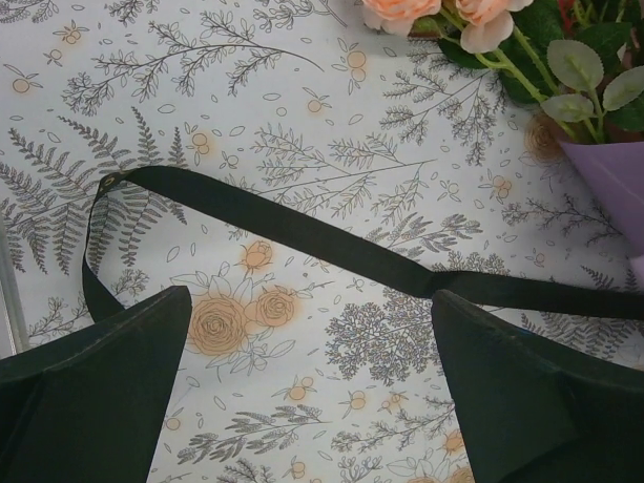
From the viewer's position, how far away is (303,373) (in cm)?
29.8

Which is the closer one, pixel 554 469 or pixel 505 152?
pixel 554 469

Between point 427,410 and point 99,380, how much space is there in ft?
0.95

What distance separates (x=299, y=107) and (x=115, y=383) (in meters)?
0.22

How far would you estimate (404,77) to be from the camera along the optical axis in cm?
28.5

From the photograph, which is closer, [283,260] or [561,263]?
[283,260]

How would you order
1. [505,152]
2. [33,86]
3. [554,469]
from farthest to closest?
[505,152] > [33,86] > [554,469]

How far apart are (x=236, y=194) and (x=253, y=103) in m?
0.06

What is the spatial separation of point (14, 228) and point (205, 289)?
12.2 cm

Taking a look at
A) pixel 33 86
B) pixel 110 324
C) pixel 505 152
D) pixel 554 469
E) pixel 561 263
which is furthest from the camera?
pixel 561 263

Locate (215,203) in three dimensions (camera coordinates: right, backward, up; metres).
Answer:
(-0.070, -0.270, 0.025)

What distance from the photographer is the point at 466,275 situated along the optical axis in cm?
31.2

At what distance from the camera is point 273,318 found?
288 millimetres

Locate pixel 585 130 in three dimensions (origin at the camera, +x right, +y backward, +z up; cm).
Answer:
(17.5, -27.6, 7.4)

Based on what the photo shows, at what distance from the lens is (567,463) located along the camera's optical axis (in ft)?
0.23

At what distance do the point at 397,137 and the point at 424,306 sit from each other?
0.411ft

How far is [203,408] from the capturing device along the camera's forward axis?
0.29m

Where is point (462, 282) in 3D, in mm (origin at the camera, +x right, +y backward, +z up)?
(106, -312, -31)

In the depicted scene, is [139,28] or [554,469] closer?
[554,469]

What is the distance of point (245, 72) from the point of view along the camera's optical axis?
0.866 feet

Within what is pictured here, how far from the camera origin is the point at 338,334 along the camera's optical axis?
29.9 centimetres

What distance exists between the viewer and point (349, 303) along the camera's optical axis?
0.977ft

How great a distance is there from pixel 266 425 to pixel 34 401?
0.839 ft
